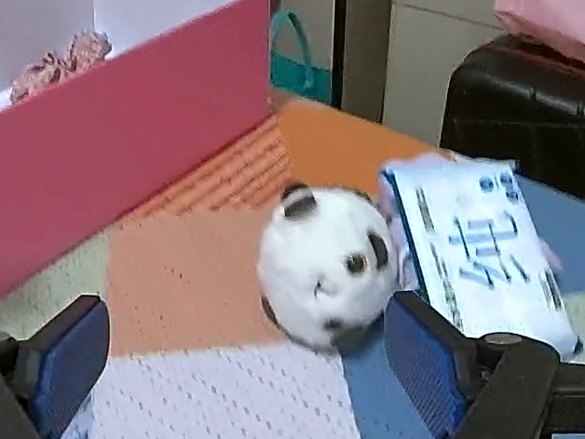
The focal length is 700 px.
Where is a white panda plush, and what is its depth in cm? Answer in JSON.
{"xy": [329, 266], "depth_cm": 31.8}
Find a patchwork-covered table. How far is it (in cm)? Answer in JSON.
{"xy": [199, 252], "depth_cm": 41.2}
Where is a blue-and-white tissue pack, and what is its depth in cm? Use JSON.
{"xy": [480, 257], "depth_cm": 34.3}
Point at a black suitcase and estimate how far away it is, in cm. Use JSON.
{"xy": [567, 130], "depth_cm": 86.3}
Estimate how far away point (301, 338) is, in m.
0.335
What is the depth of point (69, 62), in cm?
55.7
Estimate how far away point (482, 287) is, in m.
0.333
